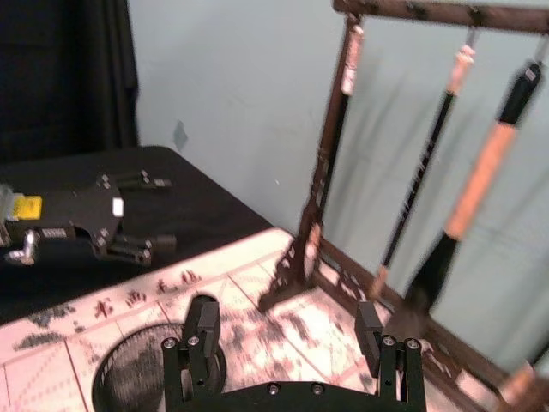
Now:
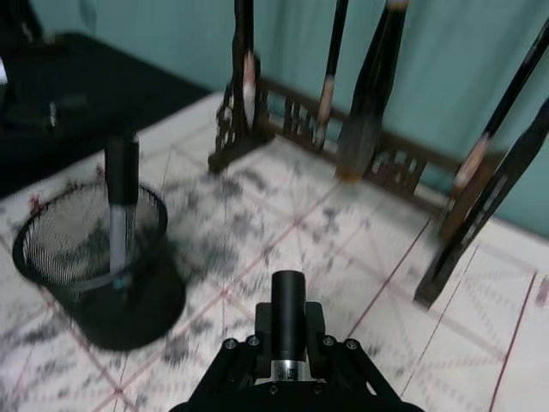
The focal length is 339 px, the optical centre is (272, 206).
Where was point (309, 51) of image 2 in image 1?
[365, 217]
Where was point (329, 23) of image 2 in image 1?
[387, 201]
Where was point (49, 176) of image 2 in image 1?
[117, 283]
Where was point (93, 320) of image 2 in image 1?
out of view
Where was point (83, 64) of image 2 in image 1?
[166, 179]
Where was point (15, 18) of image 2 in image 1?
[122, 129]
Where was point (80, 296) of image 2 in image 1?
out of view
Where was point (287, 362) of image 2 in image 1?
out of view
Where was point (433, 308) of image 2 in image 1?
out of view
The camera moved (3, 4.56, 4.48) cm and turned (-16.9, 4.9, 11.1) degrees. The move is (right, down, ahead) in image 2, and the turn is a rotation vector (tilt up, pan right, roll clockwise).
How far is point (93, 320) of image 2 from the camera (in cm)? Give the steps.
In image 1: out of view, so can't triangulate
Depth by eye: about 21.4 cm
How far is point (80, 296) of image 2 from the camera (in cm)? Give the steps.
In image 1: out of view, so can't triangulate
Depth by eye: about 19.3 cm
